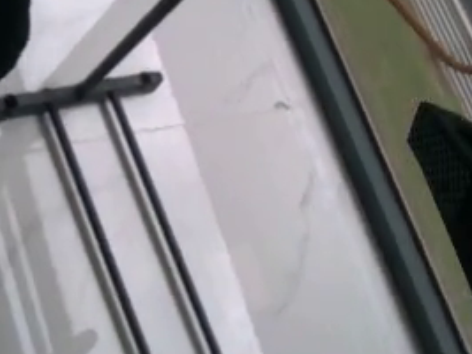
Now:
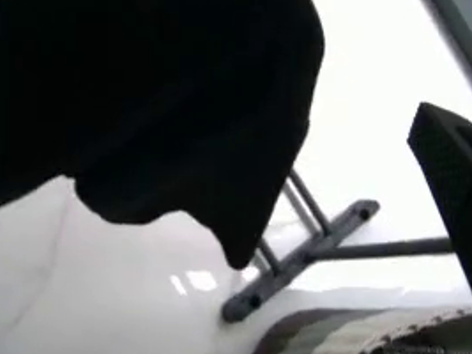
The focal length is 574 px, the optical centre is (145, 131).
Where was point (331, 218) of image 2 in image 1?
out of view
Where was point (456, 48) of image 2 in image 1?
[381, 259]
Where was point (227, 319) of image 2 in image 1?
out of view
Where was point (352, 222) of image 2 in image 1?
out of view
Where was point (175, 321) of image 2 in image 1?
out of view
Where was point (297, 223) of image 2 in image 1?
out of view
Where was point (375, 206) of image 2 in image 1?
out of view
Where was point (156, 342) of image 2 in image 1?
out of view
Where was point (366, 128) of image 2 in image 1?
[294, 325]
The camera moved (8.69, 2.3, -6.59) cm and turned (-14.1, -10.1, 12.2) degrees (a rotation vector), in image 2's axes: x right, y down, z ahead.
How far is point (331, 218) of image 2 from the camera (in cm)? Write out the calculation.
In image 1: out of view, so can't triangulate
Estimated depth ≈ 112.8 cm
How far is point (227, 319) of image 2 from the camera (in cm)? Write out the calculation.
In image 1: out of view, so can't triangulate
Estimated depth ≈ 101.6 cm
